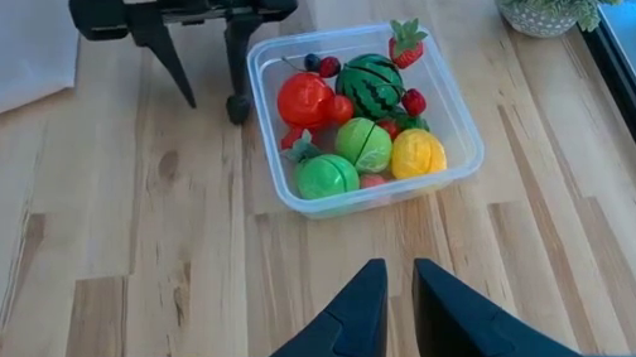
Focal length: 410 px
How much is the distance from the strawberry at (405, 43) to the striped watermelon at (371, 81) in centimeters? In the real scene, the strawberry and the striped watermelon are separated by 5 centimeters, point to point.
Depth estimate for the strawberry, please. [centimeters] From the lens, the strawberry is about 39 centimeters away.
Say the depth of the striped watermelon. [centimeters] The striped watermelon lies at roughly 38 centimeters from the camera.
is the striped watermelon over 12 centimeters wide no
